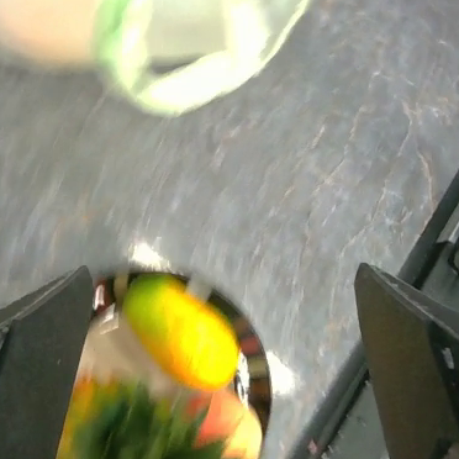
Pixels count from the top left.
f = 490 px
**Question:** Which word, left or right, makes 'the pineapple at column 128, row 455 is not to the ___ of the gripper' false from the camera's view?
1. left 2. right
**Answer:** 1

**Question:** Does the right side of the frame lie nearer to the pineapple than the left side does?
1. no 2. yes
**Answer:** 1

